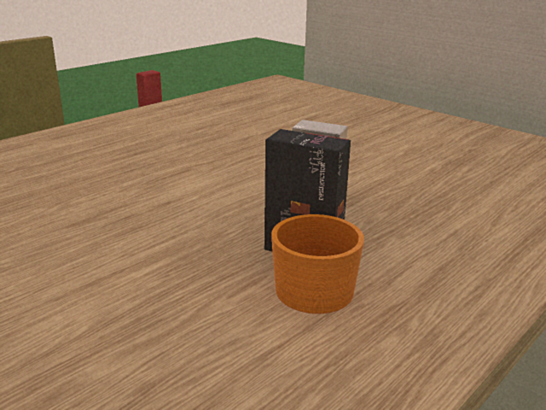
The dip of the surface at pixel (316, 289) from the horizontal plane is 85 degrees.
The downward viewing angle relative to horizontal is 26 degrees.
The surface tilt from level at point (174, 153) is 0 degrees.
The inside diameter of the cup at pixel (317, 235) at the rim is 6 centimetres.
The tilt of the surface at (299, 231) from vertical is 4 degrees.
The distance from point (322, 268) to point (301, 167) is 9 centimetres.
